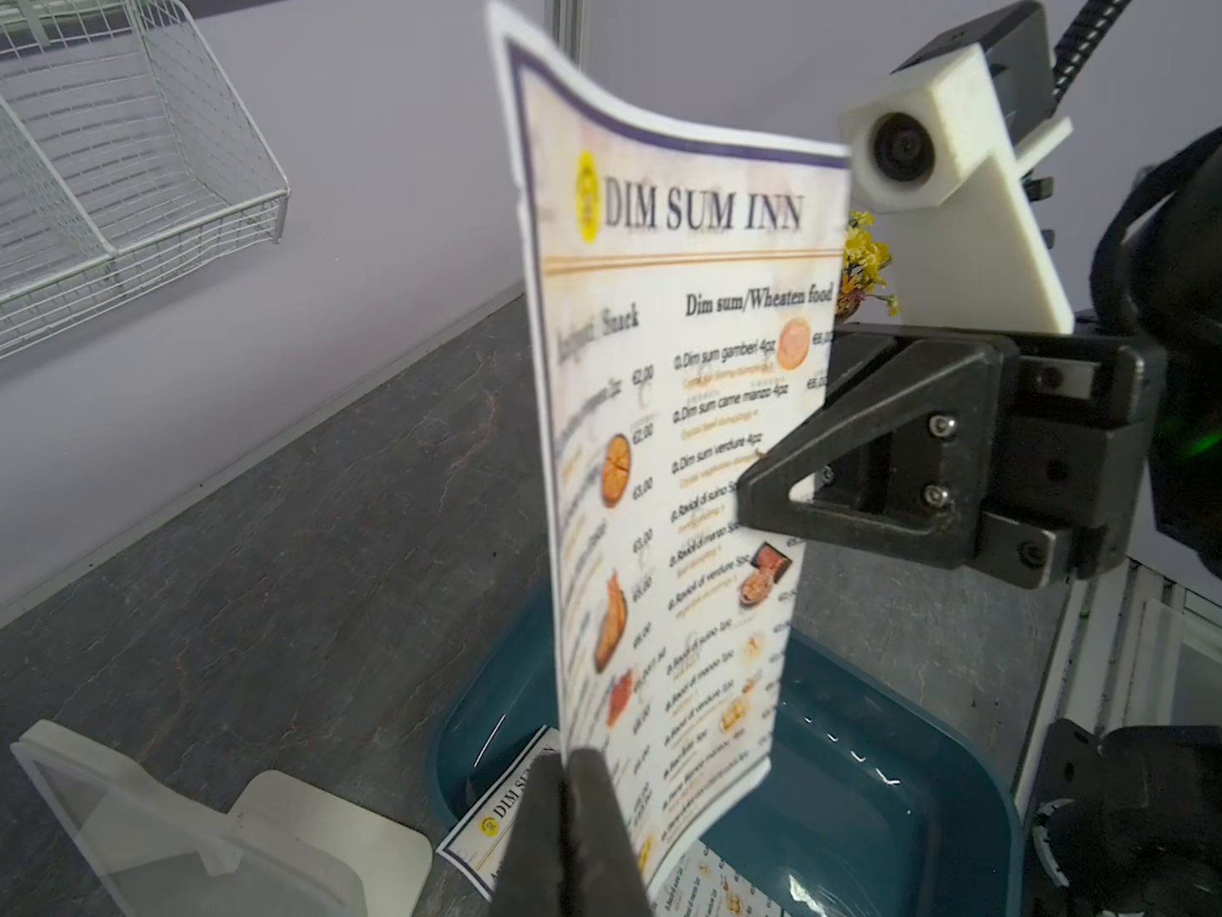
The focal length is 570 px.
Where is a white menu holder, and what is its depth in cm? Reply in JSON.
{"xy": [282, 887], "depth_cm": 23.6}
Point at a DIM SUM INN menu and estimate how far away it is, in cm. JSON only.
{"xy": [679, 222], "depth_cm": 11.1}
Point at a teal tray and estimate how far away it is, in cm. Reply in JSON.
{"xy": [875, 835], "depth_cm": 42.3}
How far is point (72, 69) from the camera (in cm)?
39.1
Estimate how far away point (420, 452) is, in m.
0.640
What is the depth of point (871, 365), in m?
0.173
